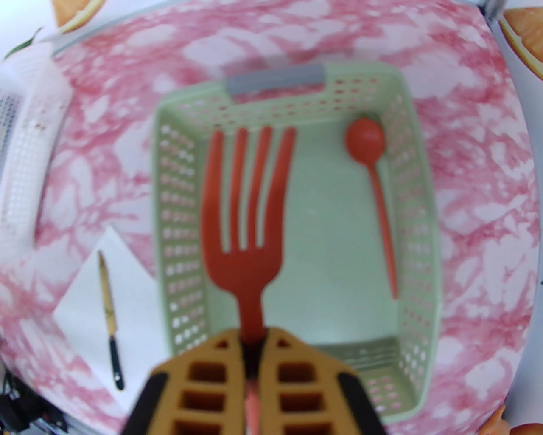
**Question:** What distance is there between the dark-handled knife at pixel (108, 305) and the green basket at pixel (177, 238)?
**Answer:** 0.165 m

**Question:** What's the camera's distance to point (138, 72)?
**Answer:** 0.330 m

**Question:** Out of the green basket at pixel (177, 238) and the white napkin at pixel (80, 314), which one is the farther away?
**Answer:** the white napkin

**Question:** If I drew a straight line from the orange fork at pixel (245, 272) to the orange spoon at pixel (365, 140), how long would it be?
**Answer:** 0.208 m

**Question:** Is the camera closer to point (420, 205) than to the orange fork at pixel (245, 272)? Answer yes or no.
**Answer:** no

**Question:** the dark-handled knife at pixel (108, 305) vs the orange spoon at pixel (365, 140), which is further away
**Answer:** the dark-handled knife

